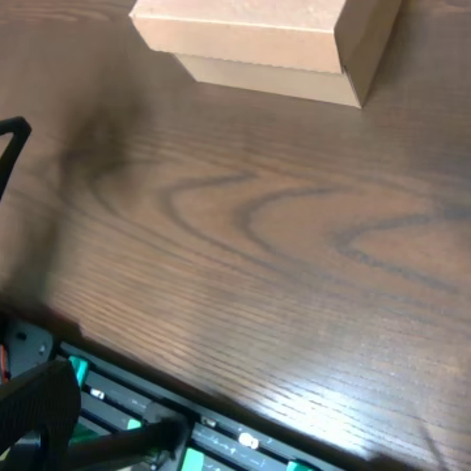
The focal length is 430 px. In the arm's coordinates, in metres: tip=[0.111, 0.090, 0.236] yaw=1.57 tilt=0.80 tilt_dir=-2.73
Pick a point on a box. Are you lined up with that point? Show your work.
Box: pixel (295, 47)
Spot straight below the gripper: (399, 371)
Gap right in the picture: about -0.048 m
Gap up in the picture: about 0.230 m
Picture right, in the arm's axes = (cos(yaw), sin(yaw)) = (cos(1.57), sin(1.57)) = (0.001, 1.000)
Picture up, in the arm's axes = (-sin(yaw), cos(yaw)) = (-1.000, 0.001)
Move = gap right * picture right + gap up * picture up = -0.048 * (0.001, 1.000) + 0.230 * (-1.000, 0.001) = (-0.230, -0.048) m
New position = tip + move = (0.111, 0.090) + (-0.230, -0.048) = (-0.119, 0.042) m
Length of the move = sqrt((-0.230)^2 + (-0.048)^2) = 0.235 m
Lined up (within 0.02 m)? 0.235 >= 0.02, so no
